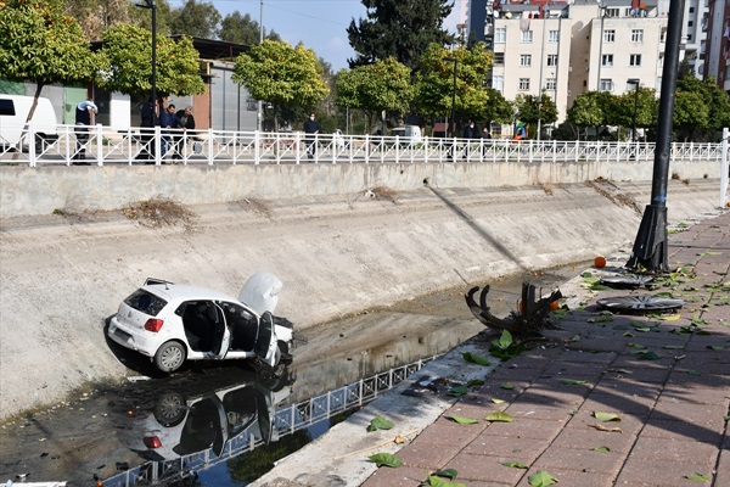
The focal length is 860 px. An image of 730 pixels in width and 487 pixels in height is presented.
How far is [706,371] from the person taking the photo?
931 cm

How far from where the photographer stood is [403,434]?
7.60 metres

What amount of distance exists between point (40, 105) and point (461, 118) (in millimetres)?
36392

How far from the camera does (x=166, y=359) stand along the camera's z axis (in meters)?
13.8

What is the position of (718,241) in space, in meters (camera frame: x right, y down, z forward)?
(8.57, -0.04, 20.75)

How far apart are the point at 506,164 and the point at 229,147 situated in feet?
49.1

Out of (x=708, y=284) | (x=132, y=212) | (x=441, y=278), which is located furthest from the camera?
(x=441, y=278)

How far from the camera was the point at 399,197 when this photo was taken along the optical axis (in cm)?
2850

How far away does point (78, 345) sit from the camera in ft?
46.9

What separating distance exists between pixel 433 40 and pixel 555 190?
34.6 m

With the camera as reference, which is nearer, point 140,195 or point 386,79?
point 140,195

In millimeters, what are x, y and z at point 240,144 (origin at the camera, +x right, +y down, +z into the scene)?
(-3469, -2758, 23797)

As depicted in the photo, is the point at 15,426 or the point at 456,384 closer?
the point at 456,384

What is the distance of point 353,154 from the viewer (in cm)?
2820

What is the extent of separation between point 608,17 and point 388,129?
2642 cm

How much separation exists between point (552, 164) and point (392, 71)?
53.3 ft

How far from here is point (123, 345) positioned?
14164 mm

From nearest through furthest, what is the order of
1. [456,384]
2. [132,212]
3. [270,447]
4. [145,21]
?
[456,384], [270,447], [132,212], [145,21]

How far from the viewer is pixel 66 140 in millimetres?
18438

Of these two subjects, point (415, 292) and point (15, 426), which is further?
point (415, 292)

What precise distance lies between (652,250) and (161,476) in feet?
31.1

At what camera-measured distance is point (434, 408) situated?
8.28m

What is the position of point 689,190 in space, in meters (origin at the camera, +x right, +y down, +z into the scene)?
(18.35, -2.99, 48.41)
